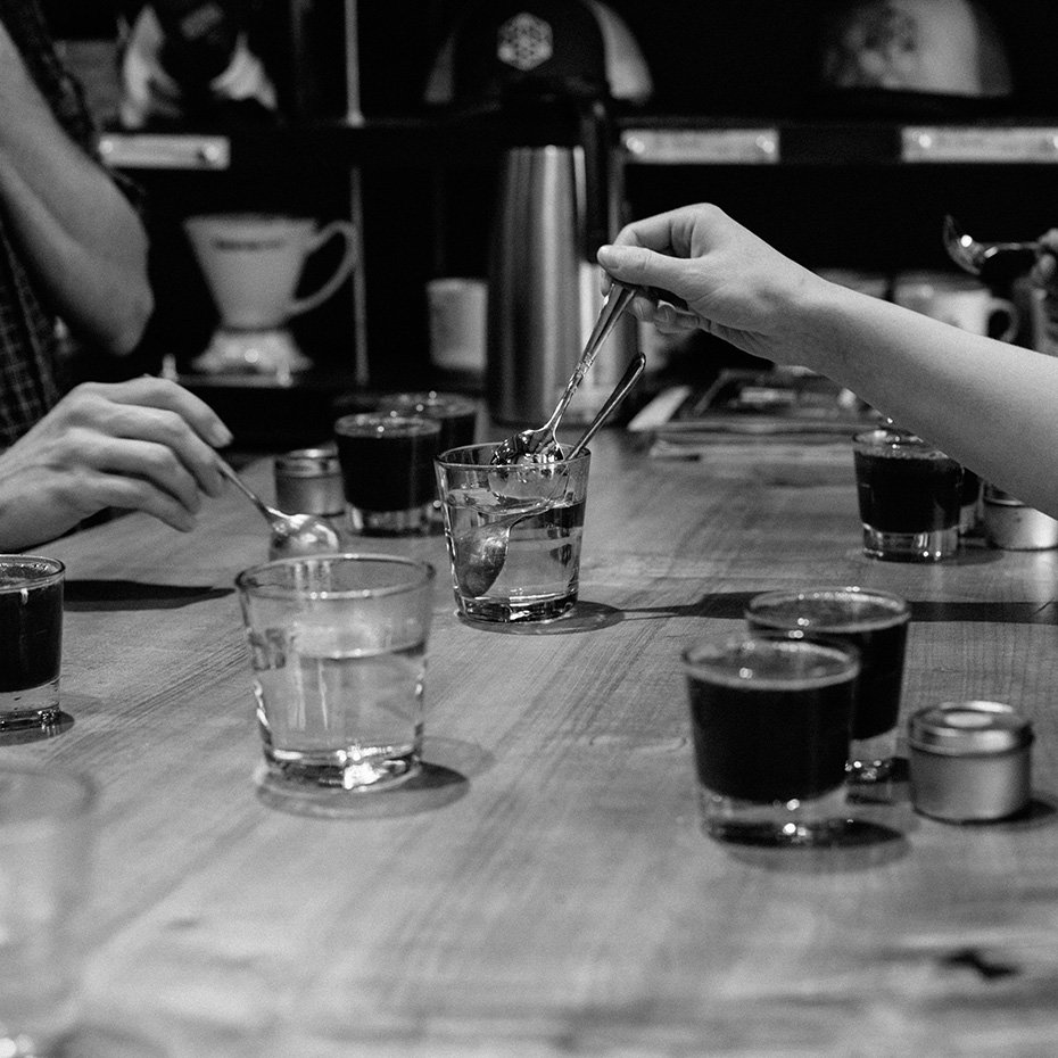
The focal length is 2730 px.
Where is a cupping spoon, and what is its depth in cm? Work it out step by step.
Pixel: (496, 535)
Opposite edges: (460, 583), (644, 357)
Span in pixels = √((644 − 460)² + (583 − 357)²) = 291 px
Physical span ≈ 15.6 cm
Depth = focal length × physical span / span in pixels = 2730 × 15.6 / 291 = 146.4 cm
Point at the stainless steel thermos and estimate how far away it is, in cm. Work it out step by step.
Pixel: (547, 291)
Opposite edges: (543, 148), (547, 416)
Span in pixels = √((547 − 543)² + (416 − 148)²) = 268 px
Physical span ≈ 22.7 cm
Depth = focal length × physical span / span in pixels = 2730 × 22.7 / 268 = 231.2 cm
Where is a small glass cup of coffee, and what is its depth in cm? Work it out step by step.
Pixel: (771, 737)
Opposite edges: (760, 633), (783, 844)
Span in pixels = √((783 − 760)² + (844 − 633)²) = 212 px
Physical span ≈ 8.7 cm
Depth = focal length × physical span / span in pixels = 2730 × 8.7 / 212 = 112.0 cm
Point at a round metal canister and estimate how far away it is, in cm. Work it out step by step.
Pixel: (969, 761)
Opposite edges: (908, 746), (1030, 775)
Span in pixels = √((1030 − 908)² + (775 − 746)²) = 125 px
Physical span ≈ 5.2 cm
Depth = focal length × physical span / span in pixels = 2730 × 5.2 / 125 = 113.6 cm
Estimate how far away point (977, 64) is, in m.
2.509
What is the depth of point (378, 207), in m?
3.025
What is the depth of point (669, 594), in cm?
152.7
